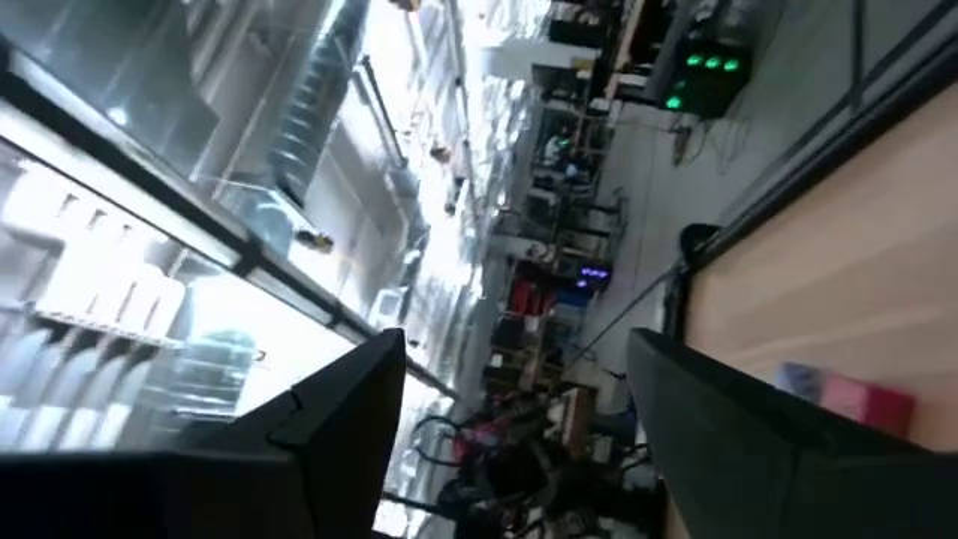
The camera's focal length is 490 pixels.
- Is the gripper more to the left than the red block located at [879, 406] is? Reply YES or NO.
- YES
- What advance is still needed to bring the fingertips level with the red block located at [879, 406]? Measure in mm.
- Something like 158 millimetres.
